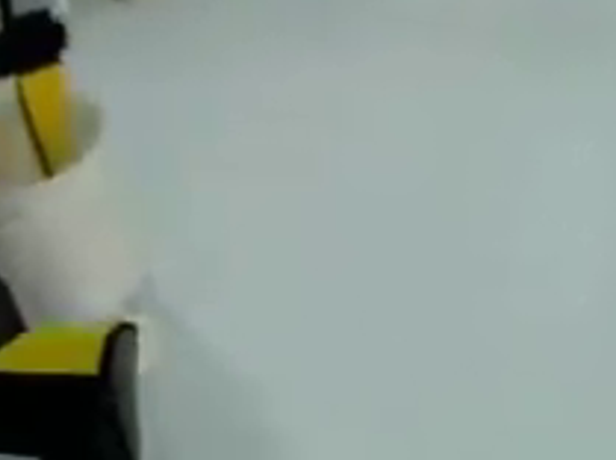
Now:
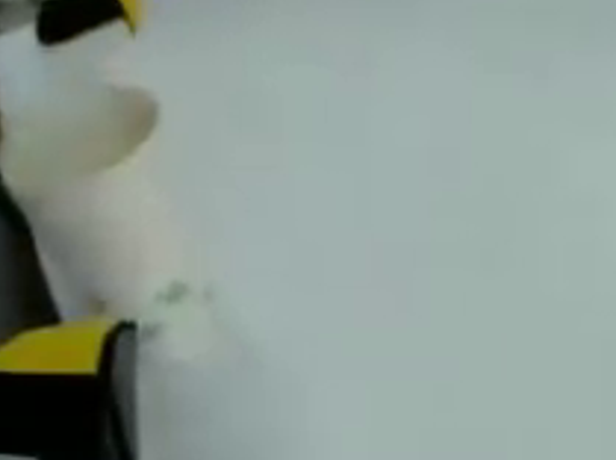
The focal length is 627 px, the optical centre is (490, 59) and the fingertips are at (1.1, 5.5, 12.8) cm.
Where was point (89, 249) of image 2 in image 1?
[52, 258]
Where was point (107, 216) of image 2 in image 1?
[66, 224]
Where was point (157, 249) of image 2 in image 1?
[116, 257]
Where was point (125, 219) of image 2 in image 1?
[82, 227]
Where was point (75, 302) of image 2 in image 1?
[44, 319]
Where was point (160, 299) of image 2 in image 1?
[128, 311]
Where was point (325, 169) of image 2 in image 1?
[270, 180]
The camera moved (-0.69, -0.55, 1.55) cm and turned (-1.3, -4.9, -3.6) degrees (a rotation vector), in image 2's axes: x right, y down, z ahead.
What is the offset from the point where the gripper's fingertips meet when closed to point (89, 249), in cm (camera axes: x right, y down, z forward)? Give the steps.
Same point in image 1: (52, 258)
Lens distortion: too large to triangulate
Depth ≈ 19.2 cm
Right of the camera ≈ -15.0 cm
Down from the camera ≈ 7.1 cm
Offset = (right, down, depth) - fingertips = (-15.0, 7.1, 19.2) - (1.1, 5.5, 12.8) = (-16.1, 1.6, 6.4) cm
Between the fingers? no
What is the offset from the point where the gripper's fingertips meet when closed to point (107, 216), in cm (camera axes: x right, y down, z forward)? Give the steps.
Same point in image 1: (66, 224)
Lens distortion: too large to triangulate
Depth ≈ 18.8 cm
Right of the camera ≈ -13.6 cm
Down from the camera ≈ 5.6 cm
Offset = (right, down, depth) - fingertips = (-13.6, 5.6, 18.8) - (1.1, 5.5, 12.8) = (-14.7, 0.1, 6.0) cm
Between the fingers? no
